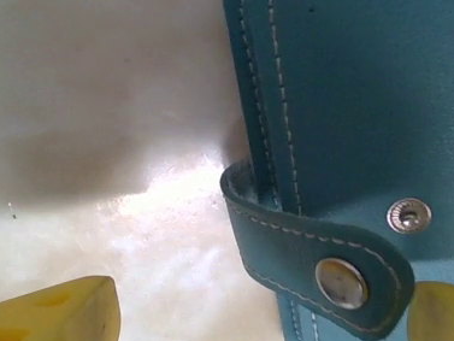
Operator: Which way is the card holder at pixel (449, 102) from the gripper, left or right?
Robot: right
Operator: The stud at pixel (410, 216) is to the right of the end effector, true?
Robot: Yes.
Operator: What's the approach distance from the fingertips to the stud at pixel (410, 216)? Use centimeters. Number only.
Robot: 1.2
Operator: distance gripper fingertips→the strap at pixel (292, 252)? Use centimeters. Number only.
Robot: 1.5
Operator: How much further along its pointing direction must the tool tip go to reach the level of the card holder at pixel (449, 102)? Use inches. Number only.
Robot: 0.5
